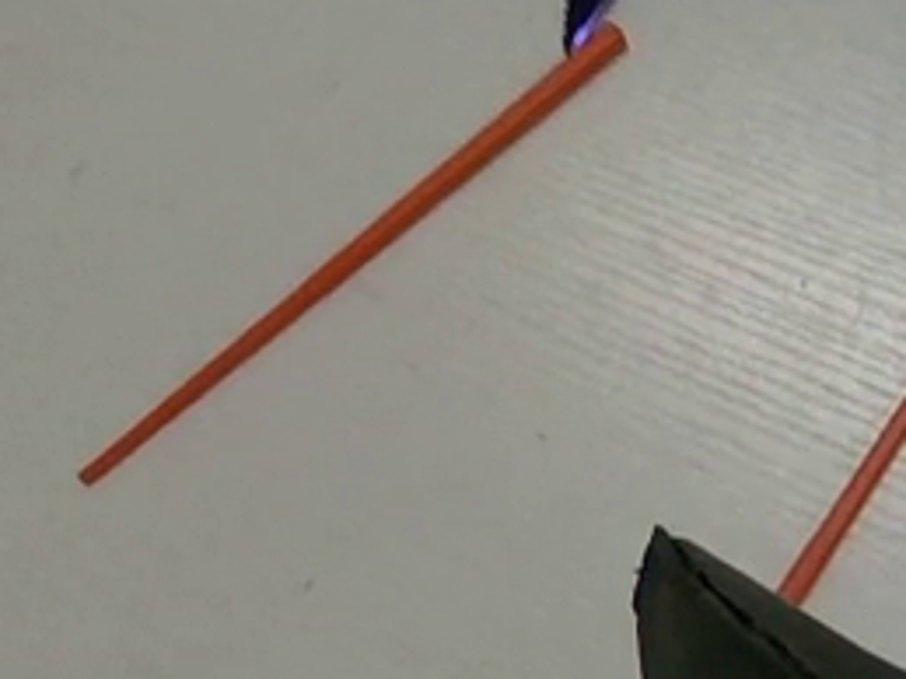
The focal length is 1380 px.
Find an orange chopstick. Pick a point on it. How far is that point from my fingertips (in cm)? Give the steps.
Where the fingertips would meet: at (268, 569), depth: about 14.9 cm
Orange chopstick: at (610, 43), depth: about 34.5 cm
Forward = object depth - fingertip depth = 34.5 - 14.9 = 19.6 cm
Right of the fingertips: about 7.8 cm
Down from the fingertips: about -11.1 cm
Total distance = sqrt(forward^2 + right^2 + down^2) = sqrt(19.6^2 + 7.8^2 + (-11.1)^2) = 23.8 cm
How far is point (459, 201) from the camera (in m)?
0.359
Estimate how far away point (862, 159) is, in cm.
32.1
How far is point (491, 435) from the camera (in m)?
0.345
